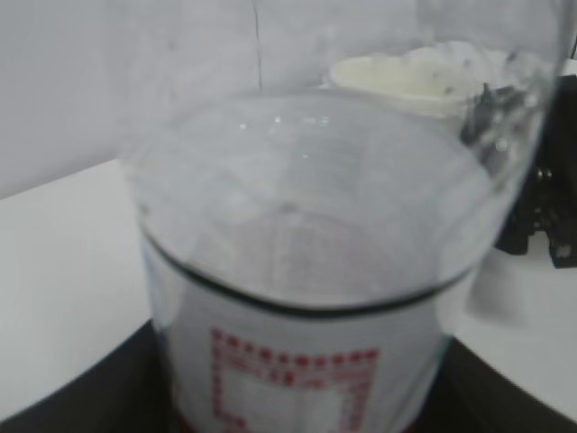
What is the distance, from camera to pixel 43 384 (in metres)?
0.183

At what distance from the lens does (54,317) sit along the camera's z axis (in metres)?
0.214

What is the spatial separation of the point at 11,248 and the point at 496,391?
268 mm

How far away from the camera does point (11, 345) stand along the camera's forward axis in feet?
0.655

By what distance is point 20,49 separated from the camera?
0.312m

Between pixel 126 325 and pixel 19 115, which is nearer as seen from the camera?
pixel 126 325

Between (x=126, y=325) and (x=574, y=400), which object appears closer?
(x=574, y=400)

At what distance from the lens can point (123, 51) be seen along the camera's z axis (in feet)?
1.178

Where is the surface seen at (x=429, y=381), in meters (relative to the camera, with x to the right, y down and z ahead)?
(0.029, 0.037, 0.091)

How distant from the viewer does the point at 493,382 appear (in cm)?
8.1

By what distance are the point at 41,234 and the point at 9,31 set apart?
0.474 ft

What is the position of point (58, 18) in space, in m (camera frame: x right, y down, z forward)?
(-0.166, -0.132, 0.322)

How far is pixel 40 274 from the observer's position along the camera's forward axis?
0.788ft

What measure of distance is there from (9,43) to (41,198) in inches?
4.25

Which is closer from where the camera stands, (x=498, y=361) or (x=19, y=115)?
(x=498, y=361)

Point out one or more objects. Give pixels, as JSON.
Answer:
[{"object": "bottle", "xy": [297, 271]}, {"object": "cup", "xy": [406, 76]}]

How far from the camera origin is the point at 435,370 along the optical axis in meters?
0.089

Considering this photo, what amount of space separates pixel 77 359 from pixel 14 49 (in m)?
0.232
